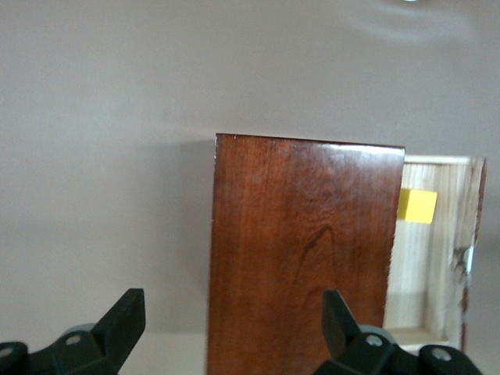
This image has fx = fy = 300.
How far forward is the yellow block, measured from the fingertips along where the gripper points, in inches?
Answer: around 11.9 inches
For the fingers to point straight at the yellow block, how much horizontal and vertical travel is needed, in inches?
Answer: right 10.4 inches and up 0.6 inches
